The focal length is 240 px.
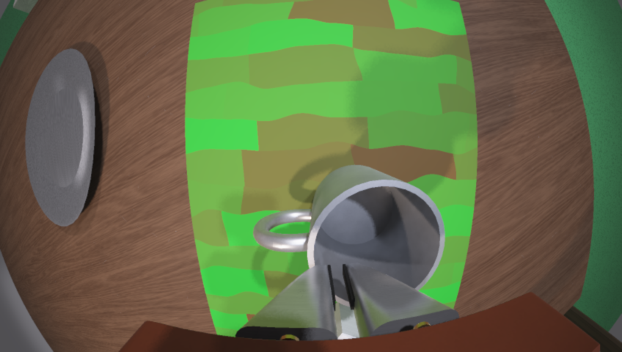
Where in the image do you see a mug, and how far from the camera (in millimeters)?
(364, 228), 198 millimeters

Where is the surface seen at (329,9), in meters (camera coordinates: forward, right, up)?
(0.180, 0.017, 0.149)

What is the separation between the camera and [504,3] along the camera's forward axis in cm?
16.5

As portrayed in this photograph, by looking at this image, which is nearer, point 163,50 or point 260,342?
point 260,342

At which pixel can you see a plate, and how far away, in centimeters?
(61, 137), 20.0 centimeters

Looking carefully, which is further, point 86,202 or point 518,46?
point 86,202

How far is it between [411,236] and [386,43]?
0.527ft

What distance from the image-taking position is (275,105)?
19.2cm

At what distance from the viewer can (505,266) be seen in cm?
20.3

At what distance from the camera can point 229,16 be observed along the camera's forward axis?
0.183 meters

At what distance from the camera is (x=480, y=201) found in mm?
196

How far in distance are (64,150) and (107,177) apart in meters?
0.107

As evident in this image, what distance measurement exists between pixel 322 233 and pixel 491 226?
7.14 inches

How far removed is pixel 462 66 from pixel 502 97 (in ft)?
0.190

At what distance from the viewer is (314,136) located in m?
0.194

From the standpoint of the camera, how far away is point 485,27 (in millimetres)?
173

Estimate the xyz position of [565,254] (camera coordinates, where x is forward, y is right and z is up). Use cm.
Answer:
(19.9, 38.5, -11.9)

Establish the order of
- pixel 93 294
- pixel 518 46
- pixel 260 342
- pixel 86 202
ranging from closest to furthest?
pixel 260 342 → pixel 518 46 → pixel 86 202 → pixel 93 294

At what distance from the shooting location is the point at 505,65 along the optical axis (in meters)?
0.177
